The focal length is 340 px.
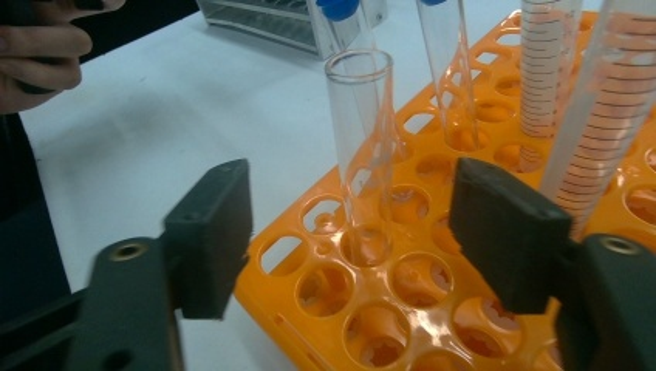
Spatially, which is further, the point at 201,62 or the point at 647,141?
the point at 201,62

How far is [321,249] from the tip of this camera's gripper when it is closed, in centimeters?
2.3

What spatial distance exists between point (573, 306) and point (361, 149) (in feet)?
0.18

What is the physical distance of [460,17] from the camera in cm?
11.4

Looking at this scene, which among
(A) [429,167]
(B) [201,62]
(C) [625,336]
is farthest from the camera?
(B) [201,62]

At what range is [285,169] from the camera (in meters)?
0.23

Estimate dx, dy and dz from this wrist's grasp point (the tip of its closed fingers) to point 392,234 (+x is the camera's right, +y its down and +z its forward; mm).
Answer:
(14, 11, 8)

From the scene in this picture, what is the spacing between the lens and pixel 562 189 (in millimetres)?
99

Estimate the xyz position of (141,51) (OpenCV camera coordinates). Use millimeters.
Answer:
(-252, -181, 452)

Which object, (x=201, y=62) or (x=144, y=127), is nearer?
(x=144, y=127)

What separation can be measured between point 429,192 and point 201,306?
0.300 feet

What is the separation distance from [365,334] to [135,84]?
40.1 cm

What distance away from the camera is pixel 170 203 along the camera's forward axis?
235 millimetres

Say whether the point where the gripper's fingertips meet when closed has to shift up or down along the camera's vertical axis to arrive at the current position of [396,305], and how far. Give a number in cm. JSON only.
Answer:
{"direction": "down", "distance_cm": 3.1}

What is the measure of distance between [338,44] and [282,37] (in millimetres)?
270

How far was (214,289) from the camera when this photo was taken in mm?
72

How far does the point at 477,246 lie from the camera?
8.5cm

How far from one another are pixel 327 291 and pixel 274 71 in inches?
10.58

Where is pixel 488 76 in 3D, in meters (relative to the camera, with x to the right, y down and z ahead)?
(0.084, -0.057, 0.175)

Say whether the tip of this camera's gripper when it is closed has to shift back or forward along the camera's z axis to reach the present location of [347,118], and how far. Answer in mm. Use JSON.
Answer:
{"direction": "back", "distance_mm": 31}

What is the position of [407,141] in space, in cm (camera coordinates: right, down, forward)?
(3.7, -2.0, 15.4)

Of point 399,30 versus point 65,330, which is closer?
point 65,330

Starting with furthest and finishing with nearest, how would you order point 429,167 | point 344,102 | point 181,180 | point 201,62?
point 201,62 > point 181,180 > point 429,167 > point 344,102

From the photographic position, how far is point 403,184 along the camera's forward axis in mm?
136

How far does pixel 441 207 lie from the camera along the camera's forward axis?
4.92 inches

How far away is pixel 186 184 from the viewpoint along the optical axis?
0.804 ft

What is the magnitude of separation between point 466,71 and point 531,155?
4.4 cm
